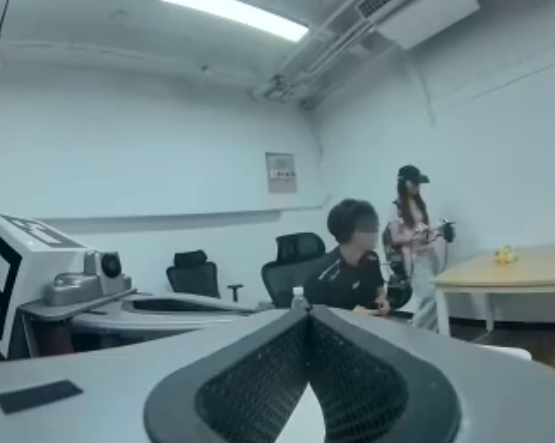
What's the camera's distance to the surface at column 422, row 86? Reply in plain English. Estimated at 2.19 metres.
Order the surface at column 93, row 106 and the surface at column 345, row 124 by distance to the camera: which is closest? Reply in plain English. The surface at column 93, row 106 sits closer.
Which object has the greater depth, the surface at column 449, row 218 or the surface at column 487, row 252? Reply in plain English. The surface at column 449, row 218 is deeper.
Check which of the surface at column 353, row 301 and the surface at column 268, row 178 is farther from the camera. Reply in plain English. The surface at column 268, row 178 sits farther back.
Tell me how far it is between the surface at column 487, row 252 and the surface at column 449, row 218. Reply in plain English. About 0.49 metres apart.
